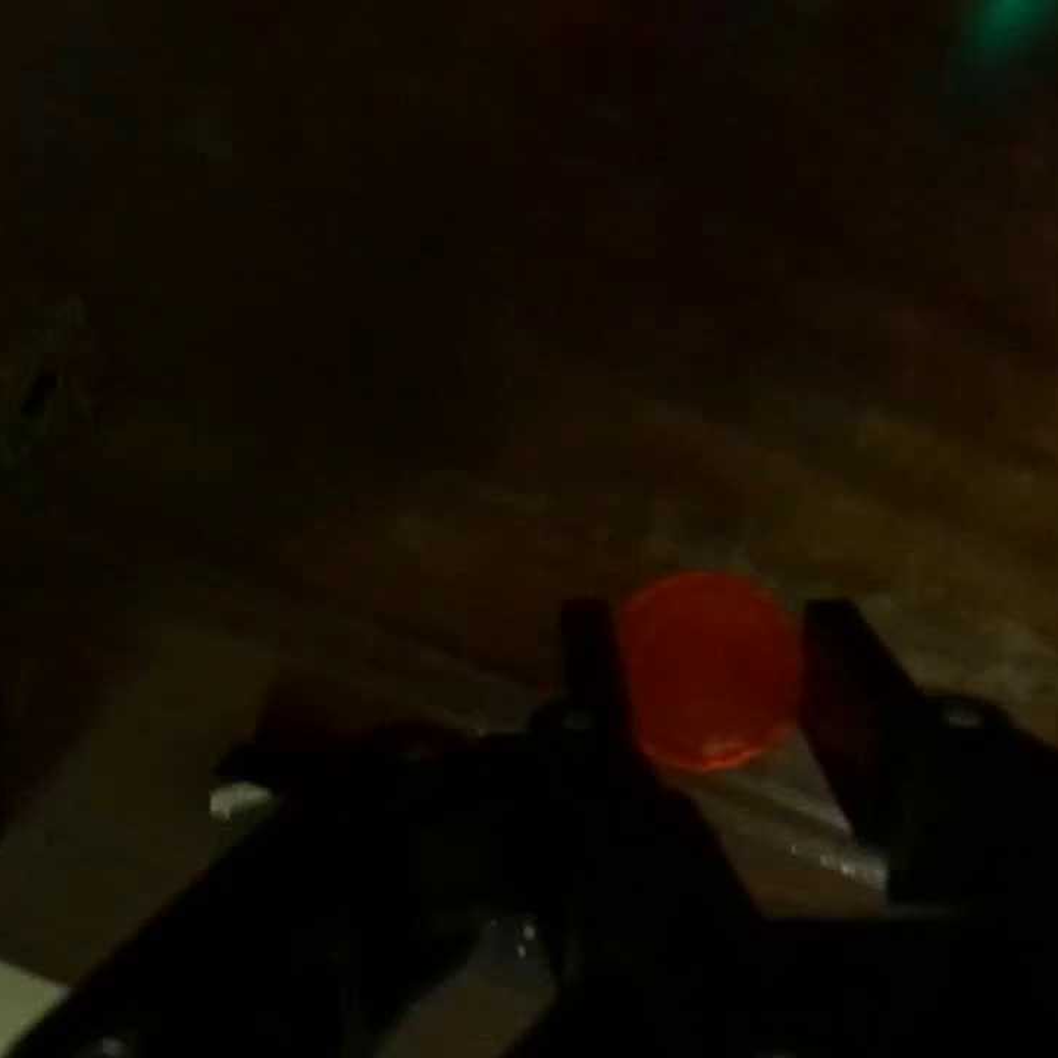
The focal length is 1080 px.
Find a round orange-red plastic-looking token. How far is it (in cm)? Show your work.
Position in the image: (707, 634)
Opposite edges: (700, 572), (727, 767)
Size in the image = √((727 − 700)² + (767 − 572)²) = 197 px
Physical size ≈ 3.2 cm
Distance from the camera = focal length × physical size ÷ size in the image = 1080 × 3.2 ÷ 197 = 17.5 cm
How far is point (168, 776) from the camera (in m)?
0.376
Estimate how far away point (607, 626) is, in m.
0.156
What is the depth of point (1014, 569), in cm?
33.4
